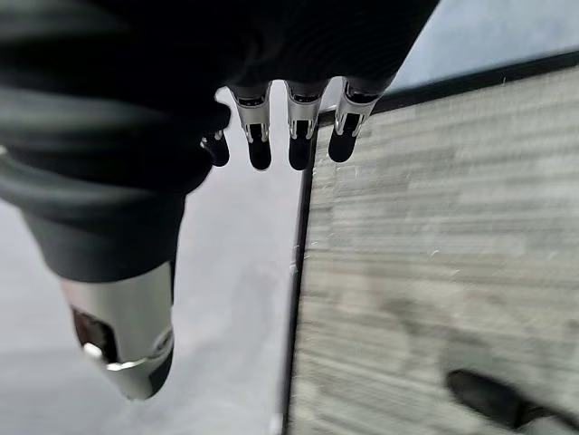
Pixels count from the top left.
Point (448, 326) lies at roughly 59.1 cm from the camera.
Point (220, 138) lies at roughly 13.8 cm from the camera.
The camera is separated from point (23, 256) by 30.9 cm.
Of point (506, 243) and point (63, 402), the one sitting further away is point (506, 243).
